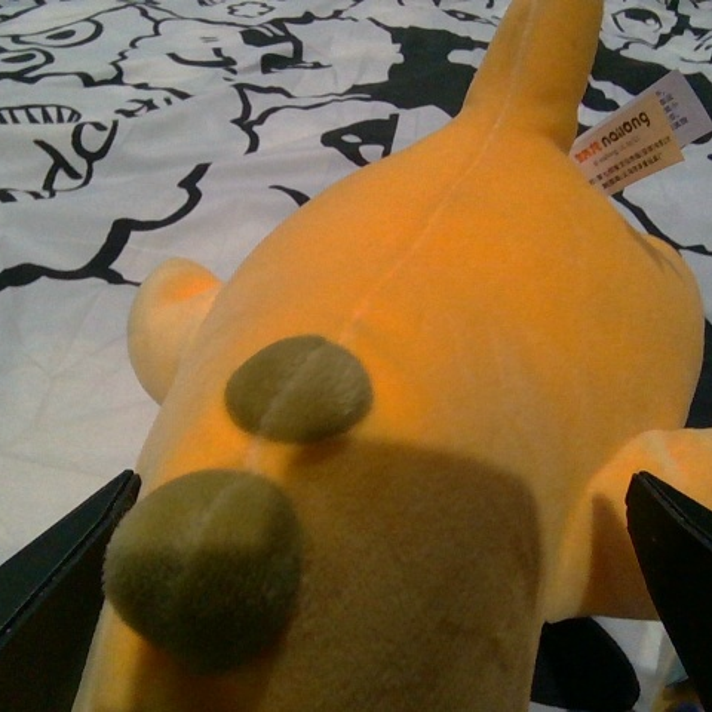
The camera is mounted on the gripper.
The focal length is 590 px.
How far ahead, along the approach direction, is the black-and-white sheet located at [20, 298] from the gripper fingers?
(A) 65 cm
(B) 29 cm
(C) 43 cm
(D) 20 cm
=> D
